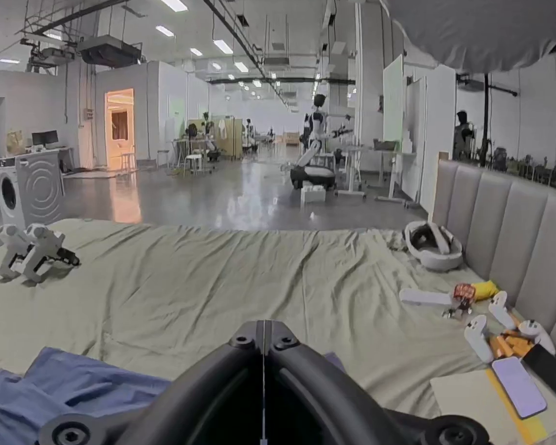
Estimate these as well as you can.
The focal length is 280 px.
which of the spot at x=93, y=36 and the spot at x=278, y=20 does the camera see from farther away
The spot at x=278, y=20.
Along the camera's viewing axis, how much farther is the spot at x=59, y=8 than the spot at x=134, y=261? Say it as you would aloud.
Eleven feet.
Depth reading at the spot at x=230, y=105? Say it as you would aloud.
Twenty-four feet.
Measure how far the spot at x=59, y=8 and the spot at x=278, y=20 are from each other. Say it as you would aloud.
Twenty-one feet.
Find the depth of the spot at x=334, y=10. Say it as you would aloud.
Nineteen feet.
